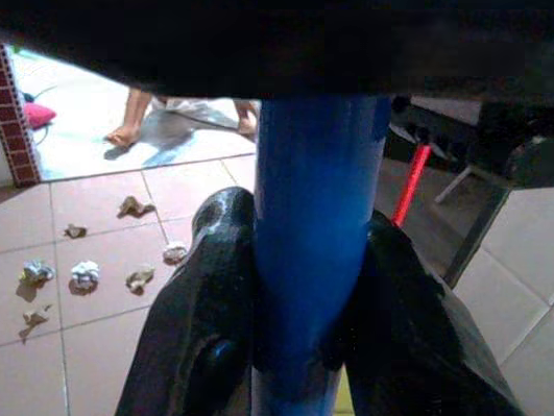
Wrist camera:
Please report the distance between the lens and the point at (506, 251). About 94.4 centimetres from the camera.
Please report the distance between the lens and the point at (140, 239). About 108.7 centimetres from the camera.
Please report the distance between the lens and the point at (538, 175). About 7.8 centimetres from the camera.
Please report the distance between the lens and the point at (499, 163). About 6.9 centimetres from the camera.
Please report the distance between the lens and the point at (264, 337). About 7.6 centimetres from the camera.
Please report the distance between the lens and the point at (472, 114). About 6.9 centimetres from the camera.
